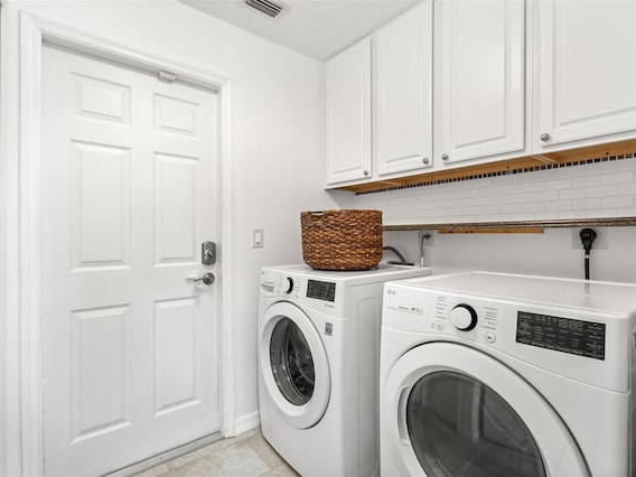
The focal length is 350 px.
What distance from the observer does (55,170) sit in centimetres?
151

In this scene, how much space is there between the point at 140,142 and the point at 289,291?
1043 millimetres

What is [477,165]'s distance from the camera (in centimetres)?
161

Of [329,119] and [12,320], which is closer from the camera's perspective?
[12,320]

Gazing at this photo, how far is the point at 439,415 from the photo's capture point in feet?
3.56

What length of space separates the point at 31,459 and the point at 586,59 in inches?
103

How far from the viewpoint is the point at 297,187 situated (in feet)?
7.40

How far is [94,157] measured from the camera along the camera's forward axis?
1598 mm

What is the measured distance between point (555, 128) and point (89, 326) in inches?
84.5

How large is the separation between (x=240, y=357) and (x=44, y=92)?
5.15ft

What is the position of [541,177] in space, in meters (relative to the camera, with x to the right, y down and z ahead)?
(1.05, -0.29, 1.63)

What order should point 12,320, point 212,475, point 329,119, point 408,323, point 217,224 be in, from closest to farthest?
1. point 408,323
2. point 12,320
3. point 212,475
4. point 217,224
5. point 329,119

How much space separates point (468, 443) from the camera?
3.36 ft

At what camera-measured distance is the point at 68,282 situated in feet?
5.04

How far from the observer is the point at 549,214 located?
1.60 metres

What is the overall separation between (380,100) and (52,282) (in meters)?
1.86

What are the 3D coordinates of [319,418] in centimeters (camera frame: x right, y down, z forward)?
(1, 75, 145)

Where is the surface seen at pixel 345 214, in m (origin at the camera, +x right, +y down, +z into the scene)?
(0.13, -0.11, 1.64)

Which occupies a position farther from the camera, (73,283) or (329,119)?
(329,119)

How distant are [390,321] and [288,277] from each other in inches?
23.8

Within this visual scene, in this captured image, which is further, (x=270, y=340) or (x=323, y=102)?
(x=323, y=102)

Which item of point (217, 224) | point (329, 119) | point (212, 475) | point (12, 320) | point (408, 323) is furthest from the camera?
point (329, 119)

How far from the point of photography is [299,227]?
2.26 meters
